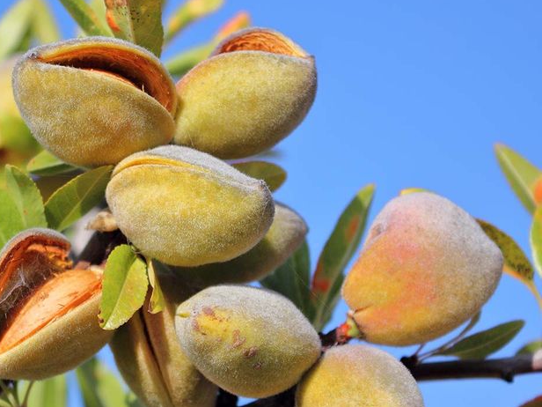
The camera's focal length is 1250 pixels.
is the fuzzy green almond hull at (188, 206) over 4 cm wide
No.
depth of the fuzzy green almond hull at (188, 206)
27.5 cm.
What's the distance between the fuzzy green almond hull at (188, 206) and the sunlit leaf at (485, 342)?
10.6 cm.
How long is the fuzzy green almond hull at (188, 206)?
3.7 cm.
